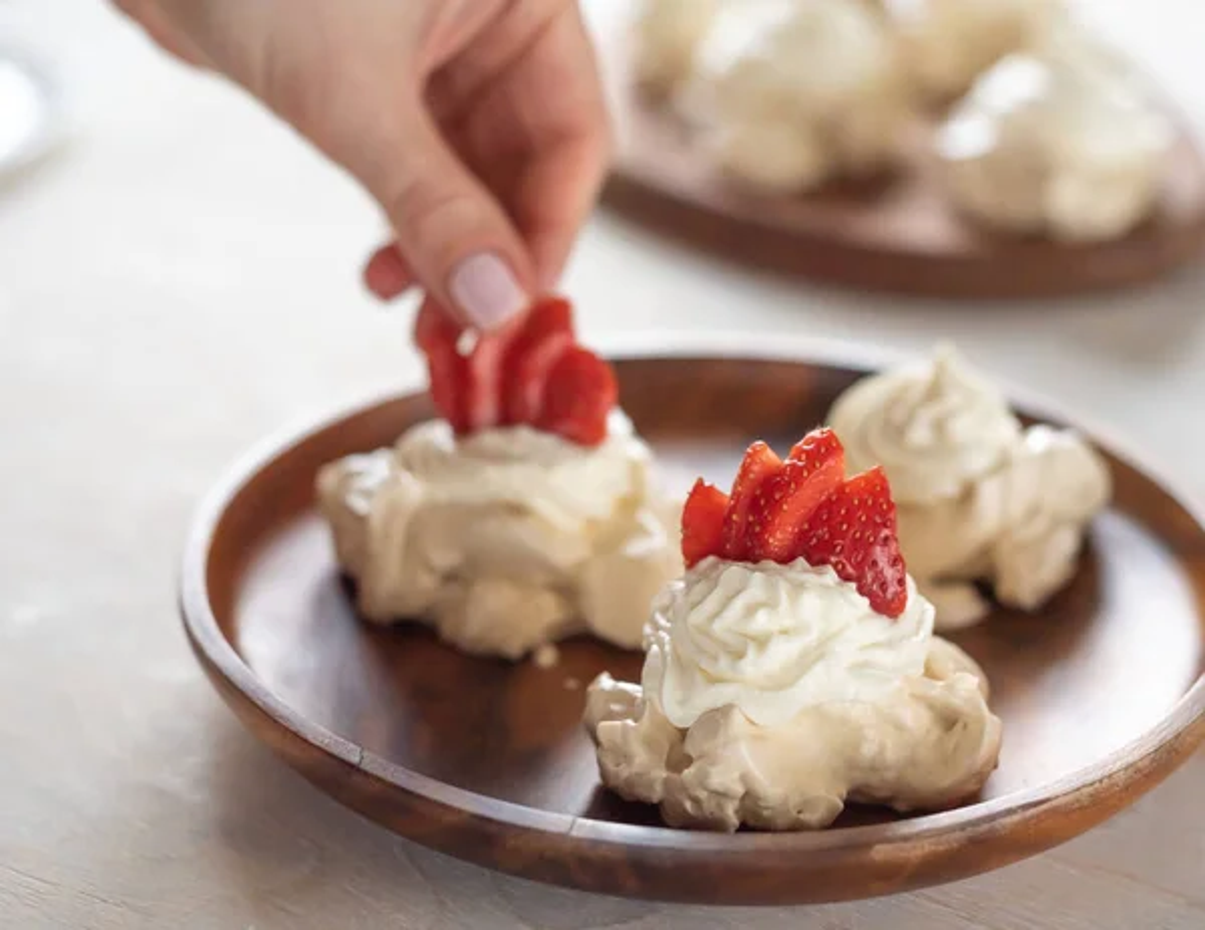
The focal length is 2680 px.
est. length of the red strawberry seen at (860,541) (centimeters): 2.7
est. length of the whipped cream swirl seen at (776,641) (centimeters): 5.5
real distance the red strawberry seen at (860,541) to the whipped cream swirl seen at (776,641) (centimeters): 2.6
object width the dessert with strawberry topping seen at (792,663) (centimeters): 7.8
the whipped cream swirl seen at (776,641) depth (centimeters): 51.5
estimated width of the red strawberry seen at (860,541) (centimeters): 1.8
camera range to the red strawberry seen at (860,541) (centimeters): 52.1
